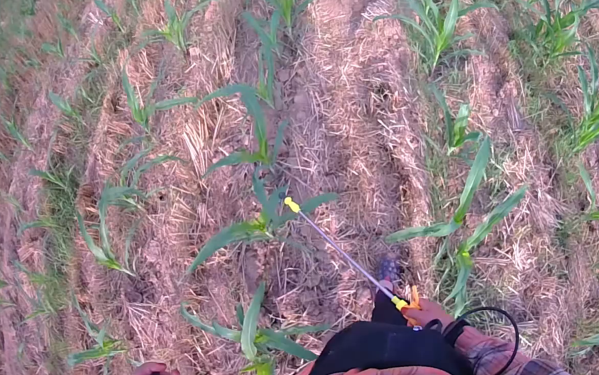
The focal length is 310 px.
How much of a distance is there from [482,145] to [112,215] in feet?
5.578

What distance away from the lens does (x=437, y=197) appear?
1202 mm

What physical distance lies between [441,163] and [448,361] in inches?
41.48

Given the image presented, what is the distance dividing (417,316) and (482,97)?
1.215m

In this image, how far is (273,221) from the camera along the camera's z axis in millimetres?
1099

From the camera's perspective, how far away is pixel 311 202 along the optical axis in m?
1.333

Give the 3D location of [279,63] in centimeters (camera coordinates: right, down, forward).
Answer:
(-13.0, -66.7, 161.1)

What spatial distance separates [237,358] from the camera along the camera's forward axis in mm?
1134

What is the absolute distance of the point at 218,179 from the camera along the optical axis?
141.0 centimetres

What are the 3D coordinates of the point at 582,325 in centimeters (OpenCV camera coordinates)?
(126.7, 64.0, 88.9)

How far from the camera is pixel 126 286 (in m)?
1.319

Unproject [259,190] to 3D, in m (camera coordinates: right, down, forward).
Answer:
(-0.144, 0.008, 1.111)

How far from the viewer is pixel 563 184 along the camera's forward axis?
1.060 metres

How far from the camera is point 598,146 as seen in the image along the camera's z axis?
1.129m

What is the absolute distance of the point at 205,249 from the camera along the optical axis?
3.229ft
